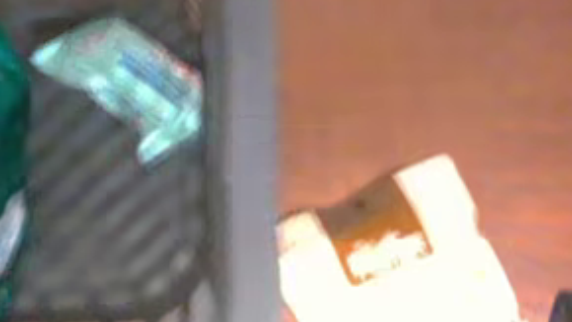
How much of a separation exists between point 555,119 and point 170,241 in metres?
0.31

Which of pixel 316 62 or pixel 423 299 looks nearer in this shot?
pixel 423 299

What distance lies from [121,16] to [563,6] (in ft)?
1.18

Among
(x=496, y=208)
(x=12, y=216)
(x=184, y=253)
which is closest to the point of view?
(x=12, y=216)

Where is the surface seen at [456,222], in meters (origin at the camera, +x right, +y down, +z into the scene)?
(0.124, 0.043, 0.490)

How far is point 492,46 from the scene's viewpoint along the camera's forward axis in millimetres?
526

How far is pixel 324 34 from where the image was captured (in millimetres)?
522

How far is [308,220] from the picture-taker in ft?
1.61

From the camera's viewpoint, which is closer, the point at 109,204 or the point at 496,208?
the point at 109,204

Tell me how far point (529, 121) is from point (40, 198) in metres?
0.38

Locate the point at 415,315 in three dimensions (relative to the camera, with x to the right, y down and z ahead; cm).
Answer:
(8.9, 10.6, 47.5)

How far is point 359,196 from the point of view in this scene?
501 mm

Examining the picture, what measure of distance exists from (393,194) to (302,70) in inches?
4.72

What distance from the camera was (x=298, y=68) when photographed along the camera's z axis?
517 millimetres

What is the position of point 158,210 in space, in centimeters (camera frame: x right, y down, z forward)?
(-9.3, 3.5, 46.6)

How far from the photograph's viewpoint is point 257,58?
22.5 centimetres

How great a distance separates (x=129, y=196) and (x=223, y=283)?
0.870 ft

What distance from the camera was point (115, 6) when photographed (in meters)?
0.48

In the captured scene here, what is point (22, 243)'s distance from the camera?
45.3 cm

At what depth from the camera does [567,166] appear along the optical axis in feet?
1.68

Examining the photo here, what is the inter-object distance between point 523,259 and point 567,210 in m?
0.05

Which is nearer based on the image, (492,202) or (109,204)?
(109,204)

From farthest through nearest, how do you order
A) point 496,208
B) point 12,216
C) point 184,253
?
1. point 496,208
2. point 184,253
3. point 12,216
